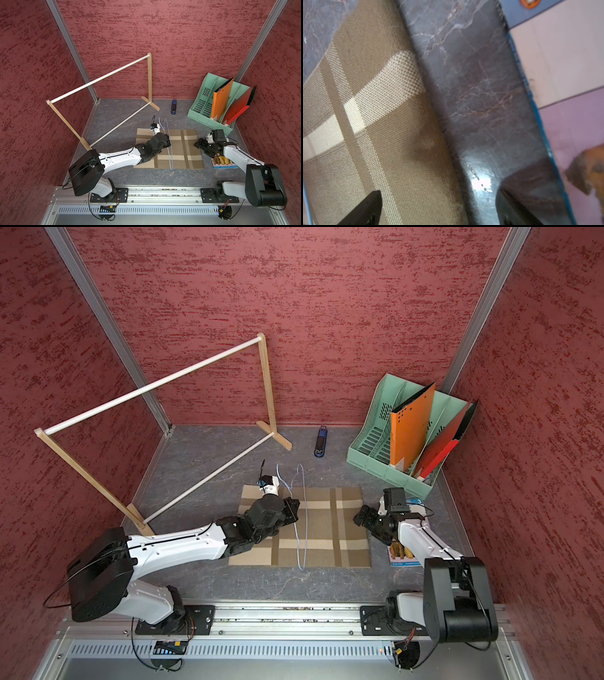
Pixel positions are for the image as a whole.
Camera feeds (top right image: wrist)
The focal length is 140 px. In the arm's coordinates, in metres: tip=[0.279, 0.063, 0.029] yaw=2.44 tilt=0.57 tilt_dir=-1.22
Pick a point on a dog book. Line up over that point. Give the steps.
Dog book: pixel (583, 106)
Going straight down, the gripper lands at: (445, 189)
Offset right in the image: about 0.068 m
Offset up in the image: about 0.062 m
Image right, in the arm's axes = (cos(yaw), sin(yaw)) = (cos(2.44), sin(2.44)) = (-0.764, 0.645)
Image up, in the arm's axes = (-sin(yaw), cos(yaw)) = (-0.645, -0.764)
Move = offset right * image right + offset up * image up = 0.068 * (-0.764, 0.645) + 0.062 * (-0.645, -0.764) = (-0.092, -0.004) m
Target = tip + move = (0.279, 0.063) + (-0.092, -0.004) = (0.187, 0.059) m
Length of the move = sqrt((-0.092)^2 + (-0.004)^2) = 0.092 m
Lined up before the move (within 0.02 m)? 0.092 >= 0.02, so no
